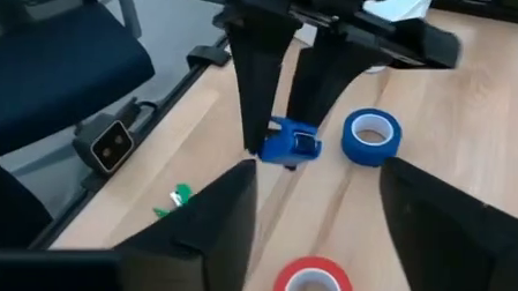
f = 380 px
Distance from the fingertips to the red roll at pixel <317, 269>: 8 inches.
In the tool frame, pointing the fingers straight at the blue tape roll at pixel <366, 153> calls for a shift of 3 inches to the right and 5 inches down.
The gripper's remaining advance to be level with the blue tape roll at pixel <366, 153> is 9 inches.
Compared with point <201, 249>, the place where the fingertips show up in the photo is higher.
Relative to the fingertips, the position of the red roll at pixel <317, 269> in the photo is lower.
